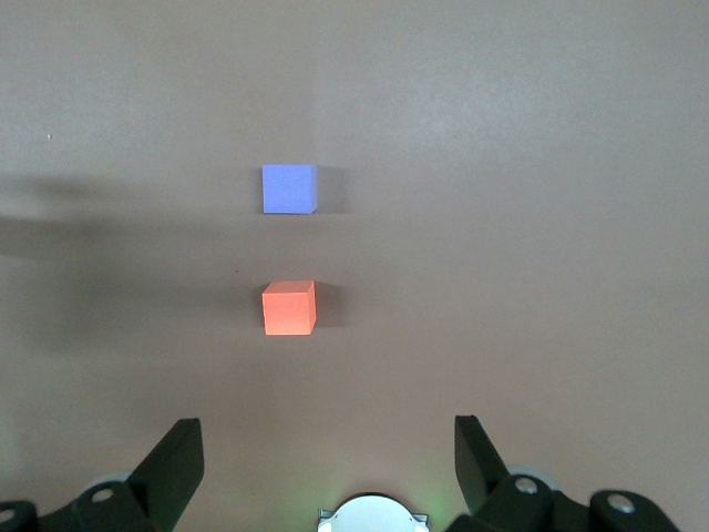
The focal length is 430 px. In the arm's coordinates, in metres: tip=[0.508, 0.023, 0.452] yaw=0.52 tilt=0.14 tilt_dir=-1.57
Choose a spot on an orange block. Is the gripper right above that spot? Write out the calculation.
Orange block: at (289, 309)
Going straight down, the gripper lands at: (368, 234)
Gap right in the image ≈ -0.104 m
Gap up in the image ≈ -0.093 m
Image right, in the arm's axes = (cos(yaw), sin(yaw)) = (cos(0.52), sin(0.52)) = (0.868, 0.497)
Image up, in the arm's axes = (-sin(yaw), cos(yaw)) = (-0.497, 0.868)
Move = gap right · image right + gap up · image up = -0.104 · (0.868, 0.497) + (-0.093) · (-0.497, 0.868) = (-0.044, -0.132) m
New position = tip + move = (0.508, 0.023) + (-0.044, -0.132) = (0.464, -0.109) m
Length of the move = √((-0.044)² + (-0.132)²) = 0.139 m
Lined up (within 0.02 m)? 0.139 ≥ 0.02, so no
